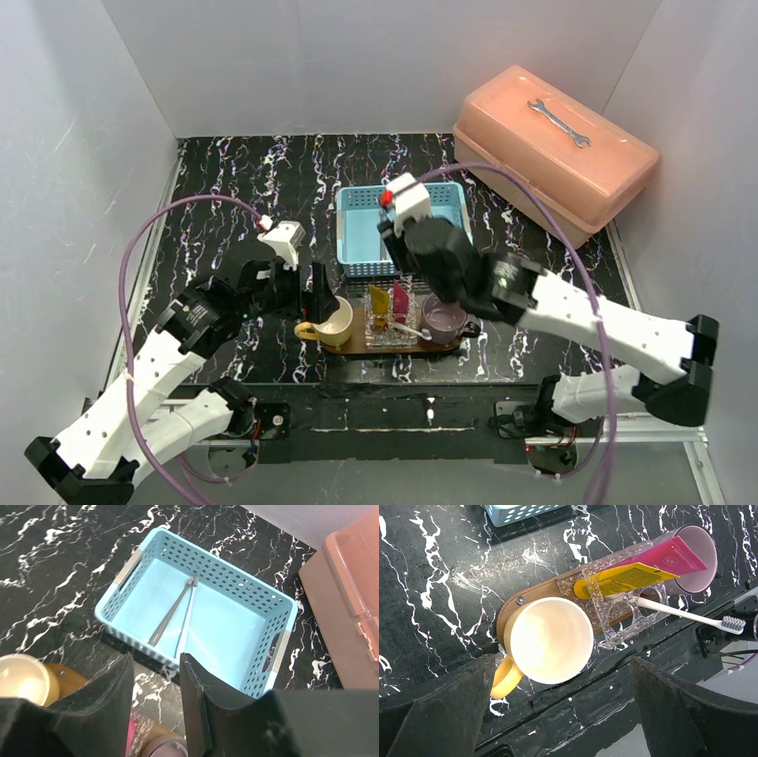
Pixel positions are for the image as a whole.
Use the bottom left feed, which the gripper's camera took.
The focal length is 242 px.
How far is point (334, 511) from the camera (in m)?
0.519
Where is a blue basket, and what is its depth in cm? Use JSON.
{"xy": [235, 579], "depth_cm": 45.2}
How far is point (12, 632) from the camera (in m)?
0.417
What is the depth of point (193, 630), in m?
0.466
